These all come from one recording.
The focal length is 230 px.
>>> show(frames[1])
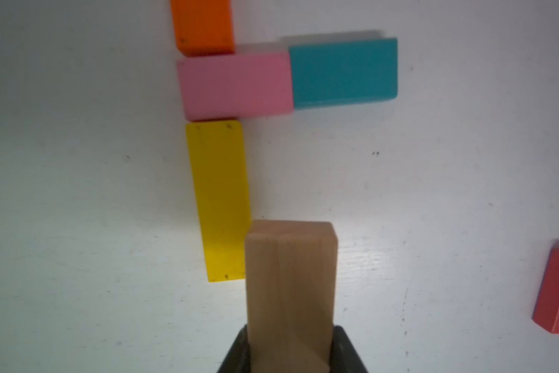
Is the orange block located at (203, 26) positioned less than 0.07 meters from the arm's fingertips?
No

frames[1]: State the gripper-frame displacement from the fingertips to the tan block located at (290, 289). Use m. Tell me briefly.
Move 0.001 meters left, 0.033 meters up and 0.008 meters back.

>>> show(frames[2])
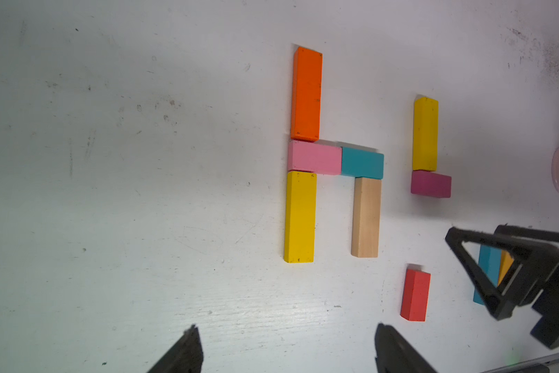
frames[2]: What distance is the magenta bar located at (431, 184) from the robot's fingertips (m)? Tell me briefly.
Looks like 0.291 meters.

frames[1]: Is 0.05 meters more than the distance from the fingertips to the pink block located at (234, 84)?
No

